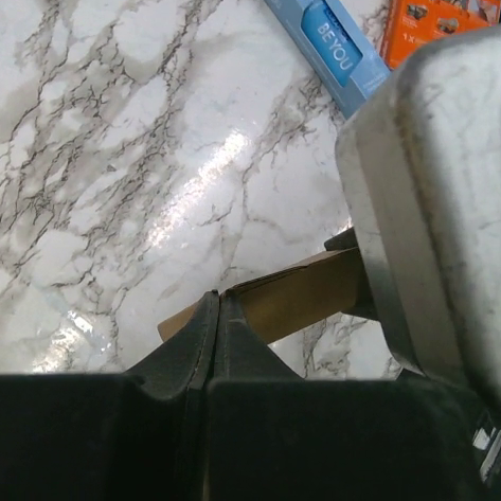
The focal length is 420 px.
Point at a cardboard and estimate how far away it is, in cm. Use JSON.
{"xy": [283, 302], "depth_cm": 16.8}
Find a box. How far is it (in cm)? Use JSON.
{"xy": [422, 18], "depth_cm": 36.3}
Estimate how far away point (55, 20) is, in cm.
31.4
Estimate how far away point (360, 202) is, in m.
0.058
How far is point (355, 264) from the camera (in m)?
0.186
